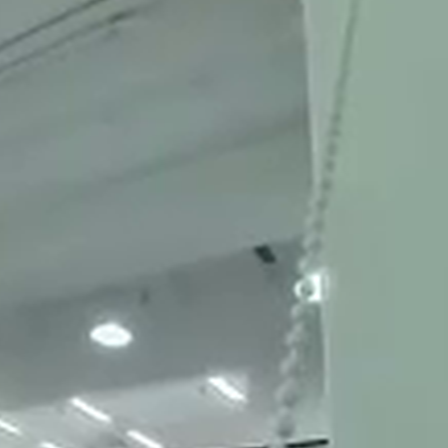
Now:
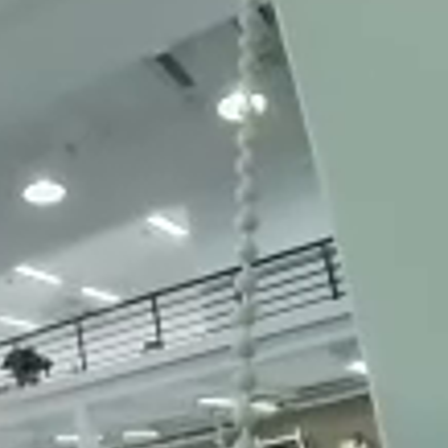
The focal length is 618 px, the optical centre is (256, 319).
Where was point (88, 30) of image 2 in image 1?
[175, 214]
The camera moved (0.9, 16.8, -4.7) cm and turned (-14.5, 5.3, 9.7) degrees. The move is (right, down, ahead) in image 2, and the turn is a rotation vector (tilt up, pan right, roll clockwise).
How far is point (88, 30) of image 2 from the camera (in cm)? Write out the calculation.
In image 1: (175, 214)
Lens distortion: too large to triangulate
Depth by eye ≈ 181.3 cm
